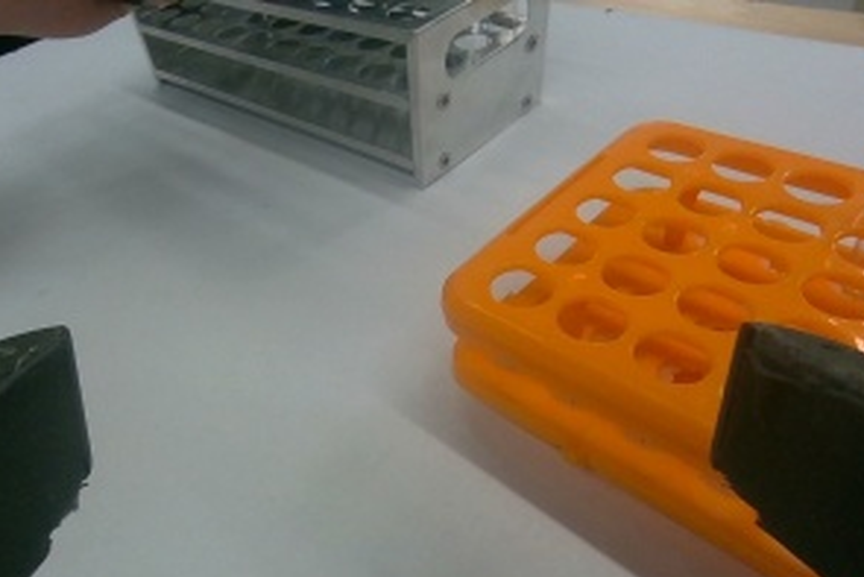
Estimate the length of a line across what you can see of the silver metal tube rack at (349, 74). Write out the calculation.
True span: about 20.5 cm
Opposite edges: (203, 93), (540, 93)
Apparent span = 540 - 203 = 337 px
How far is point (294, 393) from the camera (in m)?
0.230
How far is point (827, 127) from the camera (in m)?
0.299
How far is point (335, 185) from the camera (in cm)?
32.1
